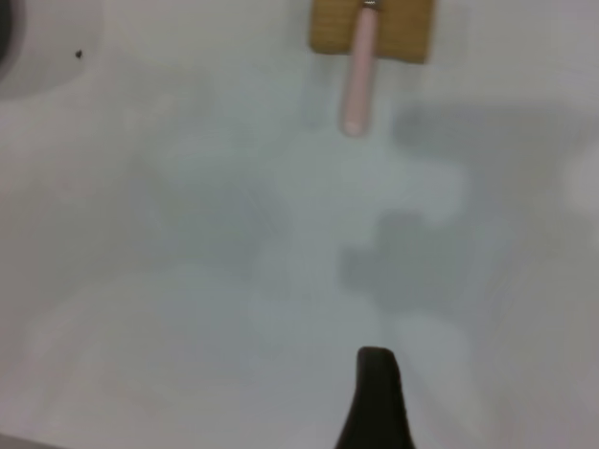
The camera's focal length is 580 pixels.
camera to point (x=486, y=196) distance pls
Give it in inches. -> 13.0in.
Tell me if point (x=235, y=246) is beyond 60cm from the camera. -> No.
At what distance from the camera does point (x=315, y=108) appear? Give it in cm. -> 33.8cm.
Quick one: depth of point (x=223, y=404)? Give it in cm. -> 35.6cm.
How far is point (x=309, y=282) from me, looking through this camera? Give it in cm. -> 34.4cm.
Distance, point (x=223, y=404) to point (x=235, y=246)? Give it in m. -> 0.097m.
